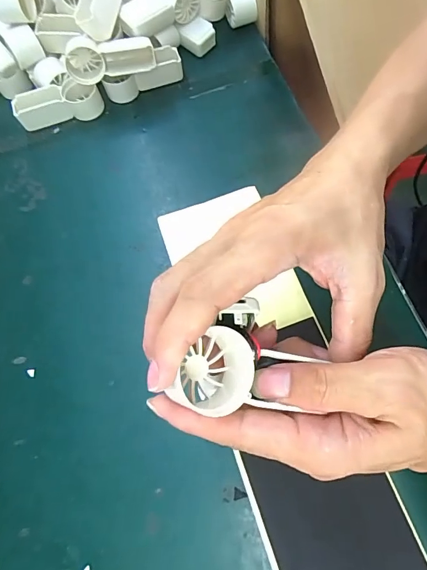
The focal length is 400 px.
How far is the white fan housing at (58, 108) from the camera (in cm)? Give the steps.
Edge pixels: (12, 112), (101, 95)
Actual size ≈ 10.1 cm
Size in pixels = sqrt((101 - 12)^2 + (112 - 95)^2) = 91 px
Depth = focal length * actual size / size in pixels = 400 * 10.1 / 91 = 44.4 cm
